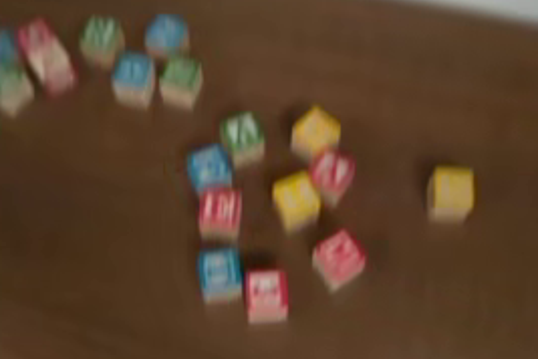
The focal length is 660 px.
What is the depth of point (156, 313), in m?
0.519
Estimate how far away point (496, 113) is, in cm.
59.9
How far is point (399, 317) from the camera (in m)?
0.515
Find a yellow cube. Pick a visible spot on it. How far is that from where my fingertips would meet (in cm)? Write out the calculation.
Where the fingertips would meet: at (252, 357), depth ≈ 9.5 cm
Yellow cube: at (297, 202), depth ≈ 52.8 cm
Ahead = object depth − fingertip depth = 52.8 − 9.5 = 43.3 cm
Right of the fingertips ≈ 3.5 cm
Down from the fingertips ≈ 3.4 cm
Distance = √(ahead² + right² + down²) = √(43.3² + 3.5² + 3.4²) = 43.6 cm
